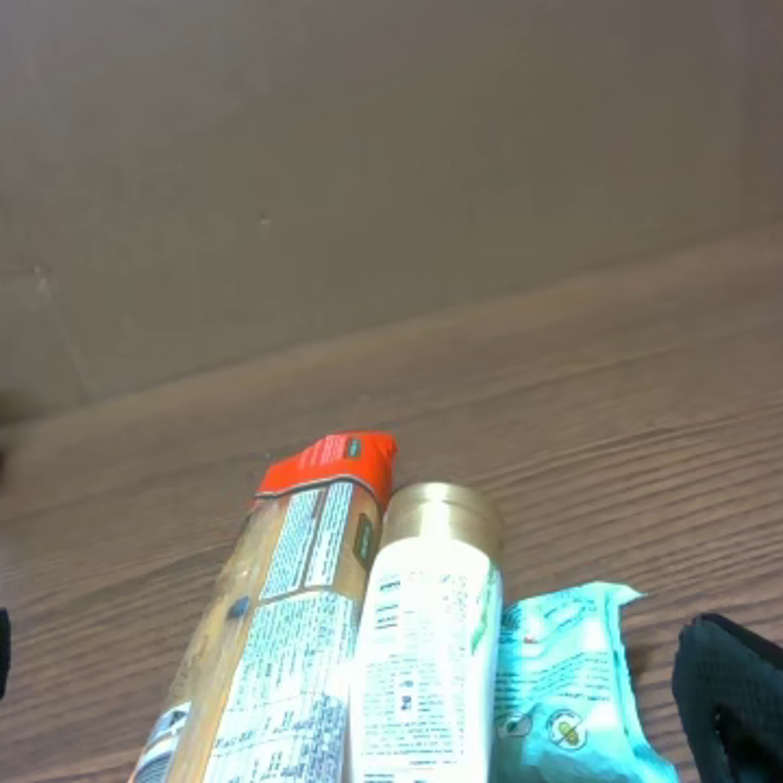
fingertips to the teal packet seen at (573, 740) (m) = right by 0.08 / down by 0.13 / forward by 0.09
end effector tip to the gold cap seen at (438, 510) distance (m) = 0.17
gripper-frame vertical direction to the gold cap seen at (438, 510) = down
